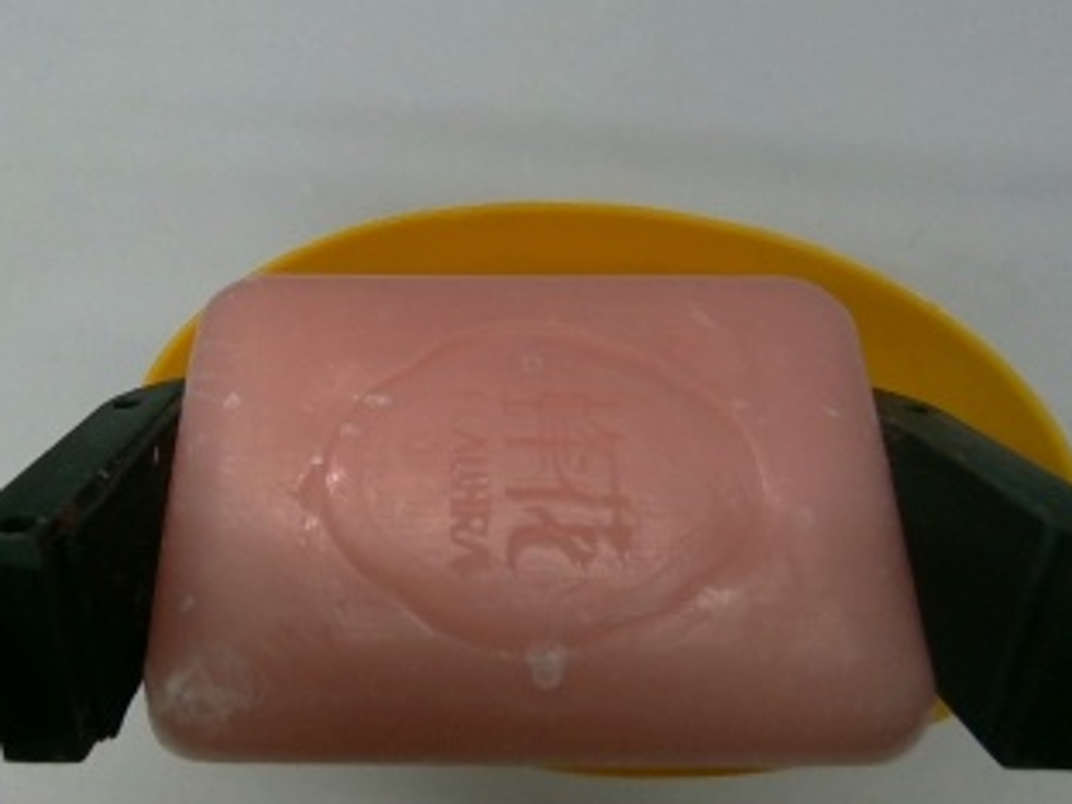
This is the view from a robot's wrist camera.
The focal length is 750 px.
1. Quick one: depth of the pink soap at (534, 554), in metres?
0.070 m
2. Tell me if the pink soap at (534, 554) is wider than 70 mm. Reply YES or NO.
NO
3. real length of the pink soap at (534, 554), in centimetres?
7.4 cm
